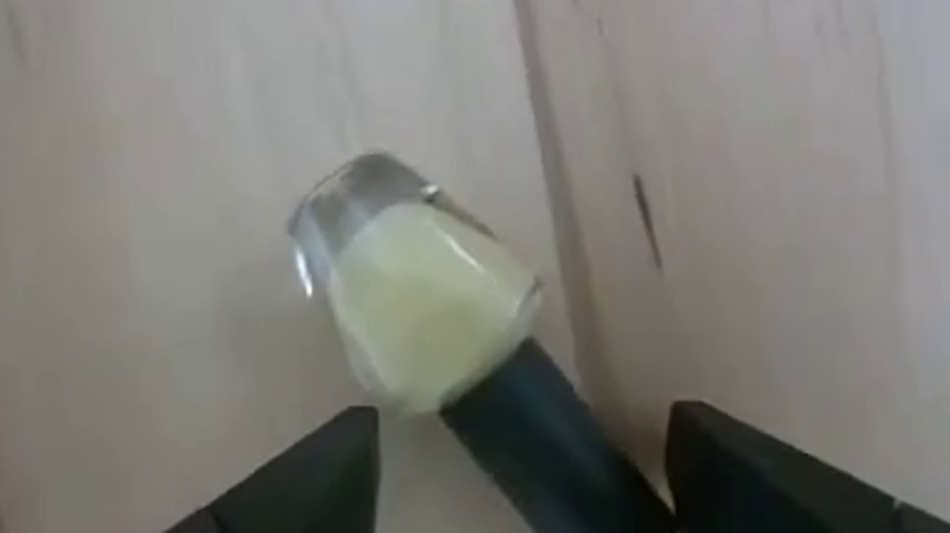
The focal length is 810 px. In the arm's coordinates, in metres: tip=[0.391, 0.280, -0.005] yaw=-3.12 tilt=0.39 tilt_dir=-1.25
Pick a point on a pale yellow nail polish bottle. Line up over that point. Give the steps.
Pale yellow nail polish bottle: at (415, 297)
Going straight down, the gripper lands at: (533, 432)
Error right in the image ~ -0.013 m
Error up in the image ~ 0.018 m
Image right, in the arm's axes = (cos(yaw), sin(yaw)) = (cos(-3.12), sin(-3.12)) = (-1.000, -0.022)
Image up, in the arm's axes = (-sin(yaw), cos(yaw)) = (0.022, -1.000)
Move = error right * image right + error up * image up = -0.013 * (-1.000, -0.022) + 0.018 * (0.022, -1.000) = (0.013, -0.018) m
Goal = tip + move = (0.391, 0.280) + (0.013, -0.018) = (0.404, 0.262) m
Distance to move = sqrt(0.013**2 + (-0.018)**2) = 0.022 m
Lined up before the move (within 0.02 m)? 0.022 >= 0.02, so no
